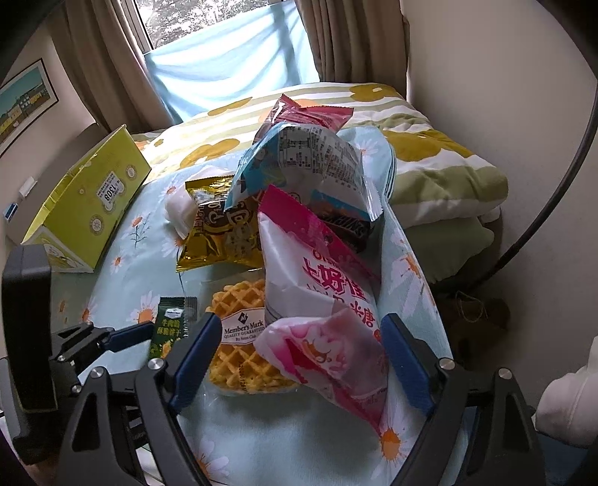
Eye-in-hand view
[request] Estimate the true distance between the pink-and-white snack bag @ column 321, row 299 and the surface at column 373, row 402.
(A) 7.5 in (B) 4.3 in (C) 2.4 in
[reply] (C) 2.4 in
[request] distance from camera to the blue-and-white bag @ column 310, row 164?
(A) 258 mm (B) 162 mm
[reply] (B) 162 mm
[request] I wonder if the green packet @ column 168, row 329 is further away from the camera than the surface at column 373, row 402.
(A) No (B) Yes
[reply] (B) Yes
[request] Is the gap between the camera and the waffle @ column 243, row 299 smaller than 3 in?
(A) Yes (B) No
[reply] (B) No
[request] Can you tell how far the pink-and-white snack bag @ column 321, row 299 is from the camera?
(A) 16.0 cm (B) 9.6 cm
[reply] (B) 9.6 cm
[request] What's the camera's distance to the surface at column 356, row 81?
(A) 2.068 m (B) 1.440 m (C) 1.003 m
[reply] (C) 1.003 m
